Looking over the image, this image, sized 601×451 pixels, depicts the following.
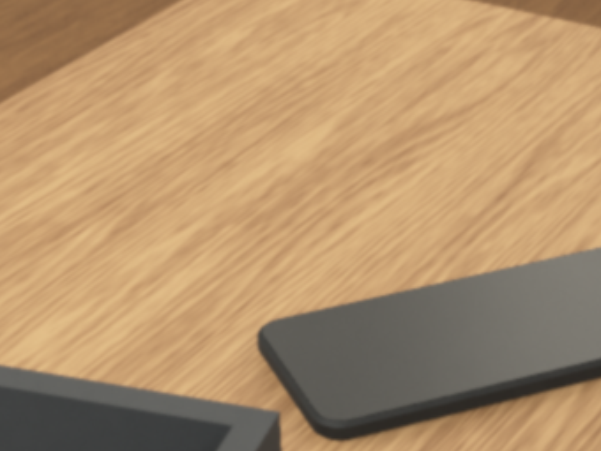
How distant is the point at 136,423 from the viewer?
19.31 inches

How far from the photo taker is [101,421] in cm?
49.4

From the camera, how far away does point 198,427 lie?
1.590 feet

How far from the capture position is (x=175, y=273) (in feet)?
2.58

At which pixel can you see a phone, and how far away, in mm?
(478, 342), 719 mm

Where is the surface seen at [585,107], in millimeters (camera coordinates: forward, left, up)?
(909, -131, 54)

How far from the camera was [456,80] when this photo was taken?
0.94 metres

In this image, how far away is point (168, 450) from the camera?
49.1 centimetres

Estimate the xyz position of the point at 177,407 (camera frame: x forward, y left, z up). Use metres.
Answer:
(0.488, 0.030, -0.045)

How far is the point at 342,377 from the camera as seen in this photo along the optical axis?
70.2cm

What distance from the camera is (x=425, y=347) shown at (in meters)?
0.72
